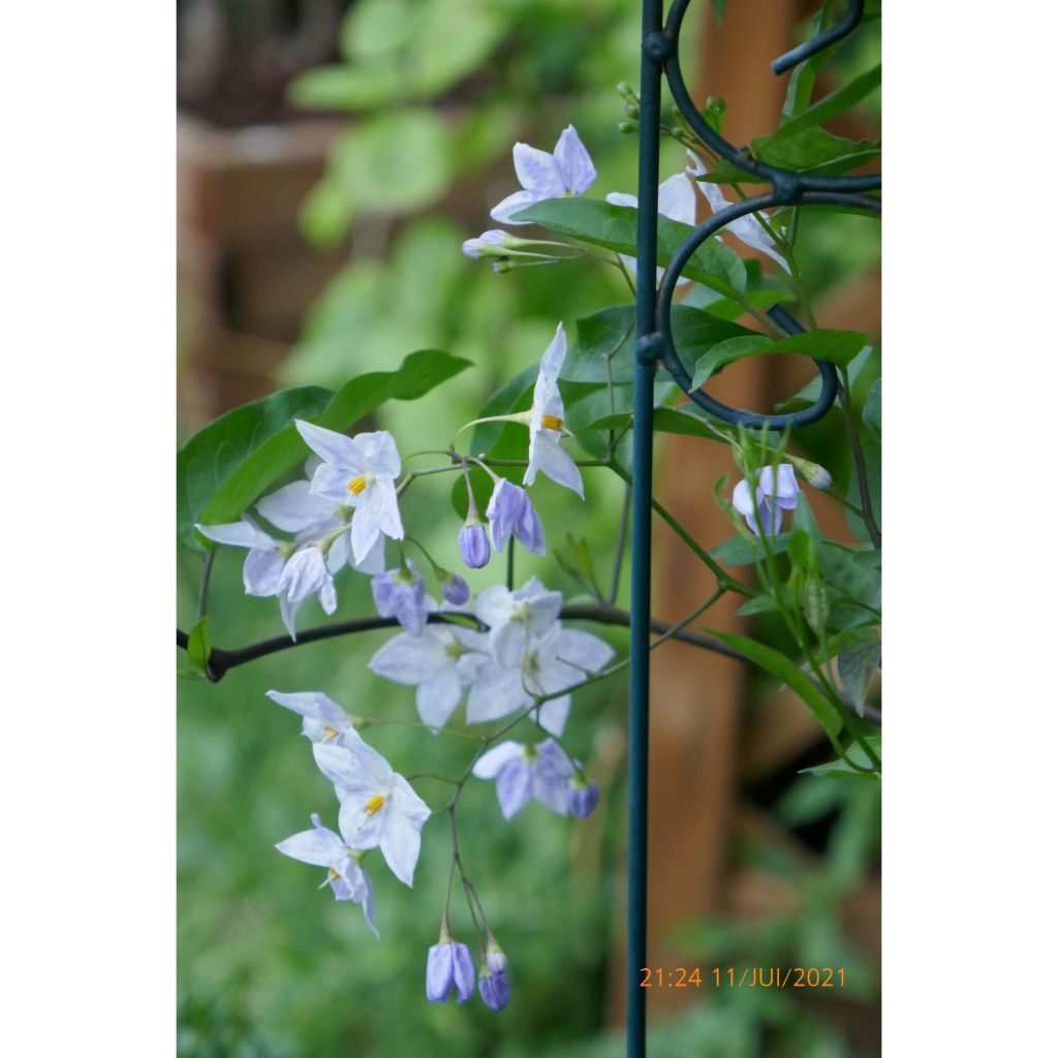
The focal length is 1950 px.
Tell me if the flower cluster @ column 359, row 805 would slide into a 1 cm opening without touching the sides. Reply YES or NO. -> NO
In the real world, how long is the flower cluster @ column 359, row 805? -> 4.6 cm
Measure the white flower @ column 552, row 424 for me, longest side. -> 2.8 cm
The purple flower bud @ column 515, row 518 — how wide is it in reality? -> 0.8 cm
how big is the purple flower bud @ column 515, row 518 lengthwise -> 1.4 cm
how far away is the flower cluster @ column 359, row 805 from the camera in this shot -> 36.3 cm
